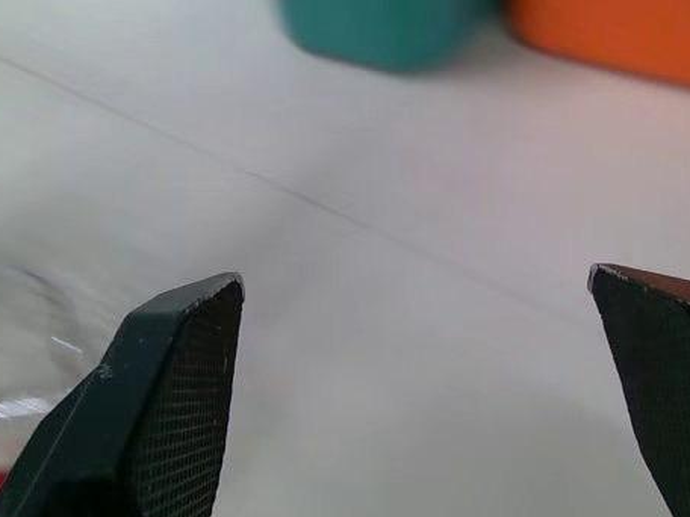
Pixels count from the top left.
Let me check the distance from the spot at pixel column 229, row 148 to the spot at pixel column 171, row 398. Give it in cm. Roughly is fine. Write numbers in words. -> thirty-five centimetres
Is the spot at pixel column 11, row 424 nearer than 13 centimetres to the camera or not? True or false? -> false
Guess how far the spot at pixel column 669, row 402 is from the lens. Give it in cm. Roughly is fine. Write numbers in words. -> eight centimetres
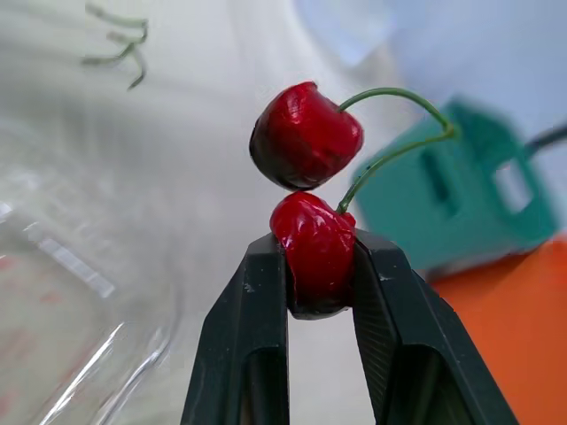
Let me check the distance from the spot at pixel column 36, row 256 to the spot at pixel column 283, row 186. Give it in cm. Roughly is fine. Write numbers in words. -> nineteen centimetres
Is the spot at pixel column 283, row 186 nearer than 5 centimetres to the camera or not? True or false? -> false
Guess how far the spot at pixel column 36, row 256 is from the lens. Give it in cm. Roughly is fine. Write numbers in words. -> twenty-one centimetres
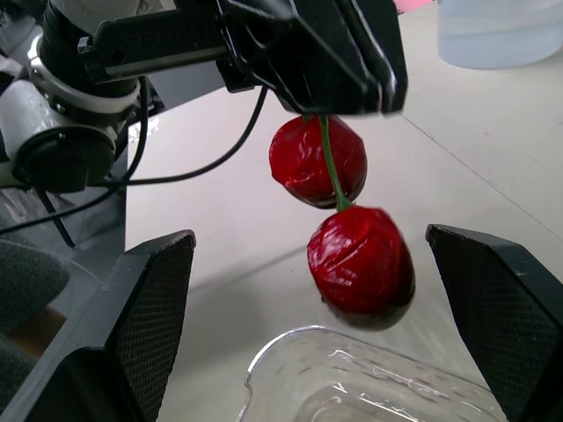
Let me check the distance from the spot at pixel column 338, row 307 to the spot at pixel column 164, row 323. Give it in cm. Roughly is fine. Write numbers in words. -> four centimetres
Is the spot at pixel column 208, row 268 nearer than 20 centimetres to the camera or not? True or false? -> false
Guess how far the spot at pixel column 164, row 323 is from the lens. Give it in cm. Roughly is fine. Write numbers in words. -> seven centimetres
